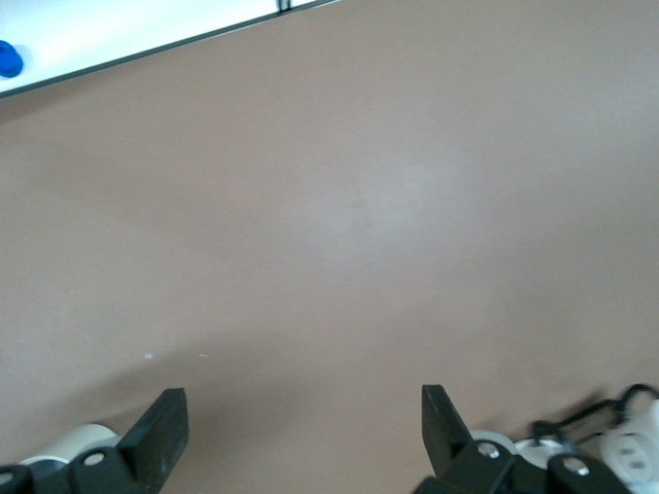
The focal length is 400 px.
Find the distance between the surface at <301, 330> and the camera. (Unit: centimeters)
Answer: It's 51.1 cm away.
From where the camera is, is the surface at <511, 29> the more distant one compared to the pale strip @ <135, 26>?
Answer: Yes
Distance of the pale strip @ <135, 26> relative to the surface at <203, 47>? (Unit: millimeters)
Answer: I'd say 83 mm.
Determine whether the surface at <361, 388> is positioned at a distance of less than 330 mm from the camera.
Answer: No
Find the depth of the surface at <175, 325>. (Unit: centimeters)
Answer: I'd say 49.3 cm.
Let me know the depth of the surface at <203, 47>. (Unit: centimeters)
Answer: Roughly 51.7 cm from the viewpoint.
